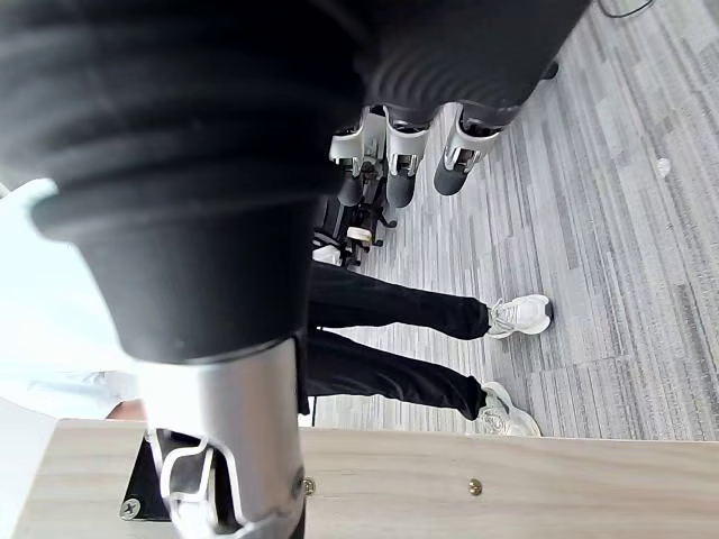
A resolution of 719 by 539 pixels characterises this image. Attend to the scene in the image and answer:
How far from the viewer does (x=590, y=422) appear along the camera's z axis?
0.834 m

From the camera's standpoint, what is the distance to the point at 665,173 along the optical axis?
0.749 metres

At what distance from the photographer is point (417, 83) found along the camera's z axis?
3.00 inches

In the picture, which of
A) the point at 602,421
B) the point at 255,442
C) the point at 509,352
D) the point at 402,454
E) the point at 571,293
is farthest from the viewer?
the point at 509,352

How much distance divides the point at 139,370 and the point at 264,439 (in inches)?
1.03

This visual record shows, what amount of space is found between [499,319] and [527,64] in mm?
1153

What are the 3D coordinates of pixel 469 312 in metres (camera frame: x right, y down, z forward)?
(0.398, 0.104, 1.131)

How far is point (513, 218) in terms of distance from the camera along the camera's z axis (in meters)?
1.237

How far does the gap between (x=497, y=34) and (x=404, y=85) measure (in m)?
0.020

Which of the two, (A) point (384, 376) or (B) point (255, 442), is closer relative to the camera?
(B) point (255, 442)

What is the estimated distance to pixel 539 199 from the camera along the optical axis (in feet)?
3.688

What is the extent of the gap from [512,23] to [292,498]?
102 mm

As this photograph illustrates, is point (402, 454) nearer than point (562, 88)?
Yes

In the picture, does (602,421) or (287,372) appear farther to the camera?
(602,421)

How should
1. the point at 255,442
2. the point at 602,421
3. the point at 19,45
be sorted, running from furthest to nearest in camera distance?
the point at 602,421
the point at 255,442
the point at 19,45

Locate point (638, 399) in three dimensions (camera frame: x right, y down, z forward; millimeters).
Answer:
(631, 257, 733)

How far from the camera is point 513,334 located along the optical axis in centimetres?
115.0

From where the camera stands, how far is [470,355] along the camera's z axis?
139.0cm

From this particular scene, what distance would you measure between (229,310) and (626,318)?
989 mm

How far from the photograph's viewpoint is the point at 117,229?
0.051m

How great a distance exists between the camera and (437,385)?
1.126 m

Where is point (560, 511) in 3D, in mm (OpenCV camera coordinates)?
(151, 166, 241)

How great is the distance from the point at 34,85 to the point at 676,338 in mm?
960
